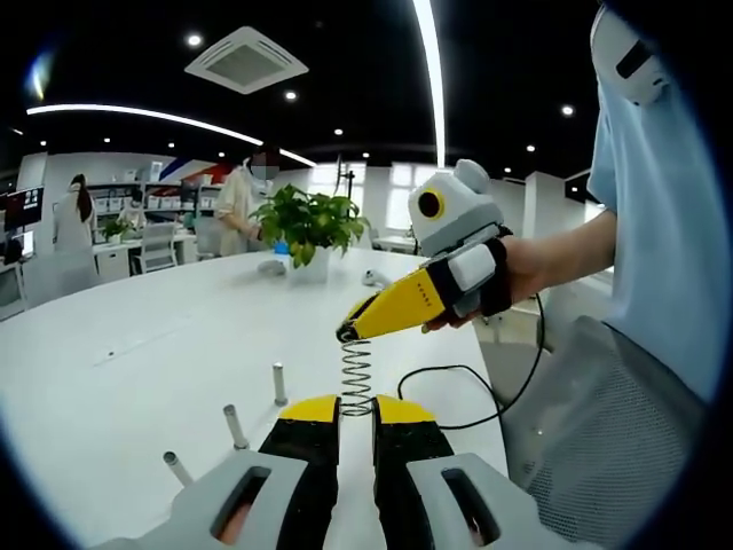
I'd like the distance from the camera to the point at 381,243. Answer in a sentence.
The range from the camera to the point at 381,243 is 357.4 cm.
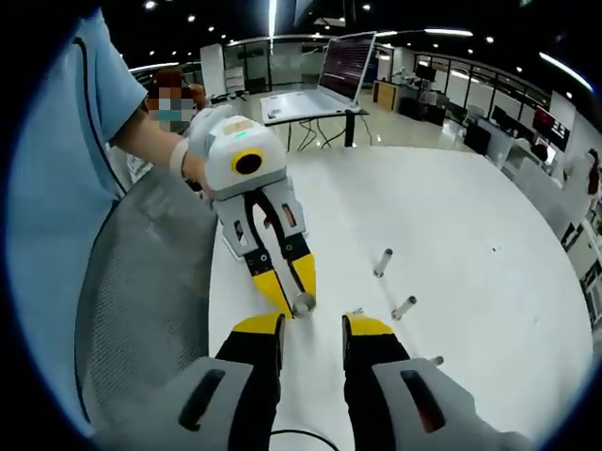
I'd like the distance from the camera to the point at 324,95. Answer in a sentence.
The range from the camera to the point at 324,95 is 58.1 cm.
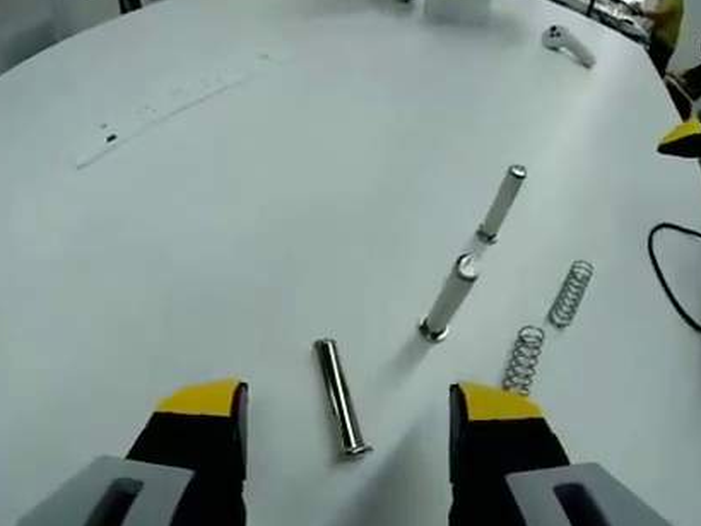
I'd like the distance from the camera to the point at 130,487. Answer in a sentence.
The range from the camera to the point at 130,487 is 5.5 cm.
